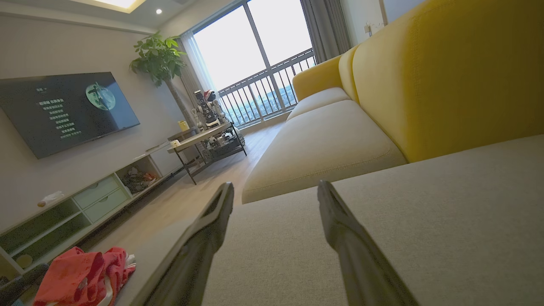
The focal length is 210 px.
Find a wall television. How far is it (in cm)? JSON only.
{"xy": [63, 111], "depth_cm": 186.4}
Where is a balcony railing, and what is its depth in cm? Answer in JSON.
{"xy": [268, 93], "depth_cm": 350.2}
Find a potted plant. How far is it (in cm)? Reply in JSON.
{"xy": [159, 55], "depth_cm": 276.3}
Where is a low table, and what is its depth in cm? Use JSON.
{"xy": [204, 135], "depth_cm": 205.4}
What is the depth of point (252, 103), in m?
3.62
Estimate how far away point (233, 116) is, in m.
3.81
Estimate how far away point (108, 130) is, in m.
2.19
